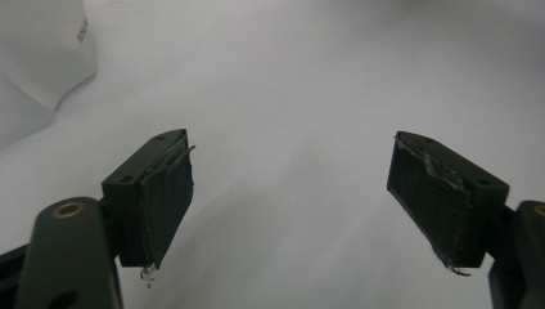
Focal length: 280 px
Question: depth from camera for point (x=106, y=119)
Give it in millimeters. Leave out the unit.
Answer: 146

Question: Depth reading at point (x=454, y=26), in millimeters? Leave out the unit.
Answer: 244

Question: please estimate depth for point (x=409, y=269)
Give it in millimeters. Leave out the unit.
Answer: 130

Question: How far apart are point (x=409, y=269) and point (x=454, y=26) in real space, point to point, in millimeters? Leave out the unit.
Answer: 224

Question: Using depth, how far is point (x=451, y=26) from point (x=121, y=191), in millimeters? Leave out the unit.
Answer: 289

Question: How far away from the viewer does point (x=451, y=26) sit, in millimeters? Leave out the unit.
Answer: 244

